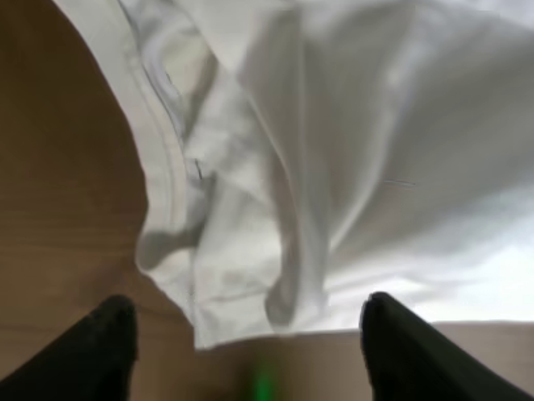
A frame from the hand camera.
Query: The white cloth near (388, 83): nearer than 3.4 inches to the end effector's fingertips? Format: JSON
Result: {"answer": false}
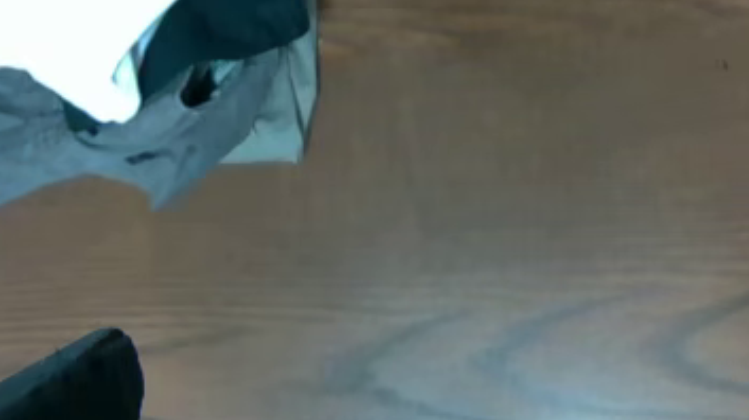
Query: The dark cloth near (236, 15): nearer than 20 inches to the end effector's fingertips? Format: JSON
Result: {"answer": true}
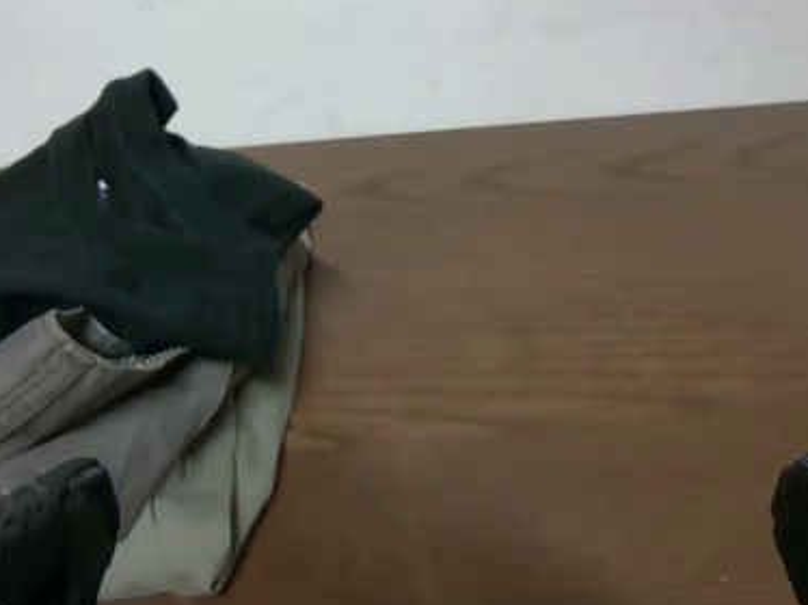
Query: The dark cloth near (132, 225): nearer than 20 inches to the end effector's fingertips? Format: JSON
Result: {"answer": true}
